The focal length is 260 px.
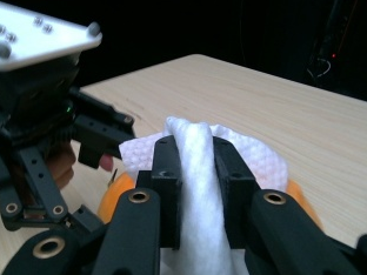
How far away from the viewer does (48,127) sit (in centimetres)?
16.1

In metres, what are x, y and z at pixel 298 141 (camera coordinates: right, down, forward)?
(0.167, 0.006, 0.385)

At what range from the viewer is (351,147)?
1.226 feet

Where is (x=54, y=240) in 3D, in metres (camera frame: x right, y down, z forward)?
(-0.028, 0.022, 0.054)

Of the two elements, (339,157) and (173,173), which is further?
(339,157)

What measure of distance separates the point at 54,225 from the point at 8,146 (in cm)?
5.8

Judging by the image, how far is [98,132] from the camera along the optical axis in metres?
0.180

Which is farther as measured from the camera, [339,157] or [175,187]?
[339,157]

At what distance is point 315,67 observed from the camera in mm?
1627

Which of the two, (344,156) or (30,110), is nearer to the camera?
(30,110)

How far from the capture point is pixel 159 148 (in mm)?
92

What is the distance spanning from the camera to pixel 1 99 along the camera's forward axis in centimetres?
13.7

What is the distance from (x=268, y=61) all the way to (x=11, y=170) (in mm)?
1605

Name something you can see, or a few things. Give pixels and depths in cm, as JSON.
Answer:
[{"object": "white wipe", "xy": [199, 190], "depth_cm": 8.2}]

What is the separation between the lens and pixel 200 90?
538mm

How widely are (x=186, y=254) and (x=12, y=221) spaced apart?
106mm

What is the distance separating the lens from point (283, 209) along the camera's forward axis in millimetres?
64

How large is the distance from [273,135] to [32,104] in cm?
33.9
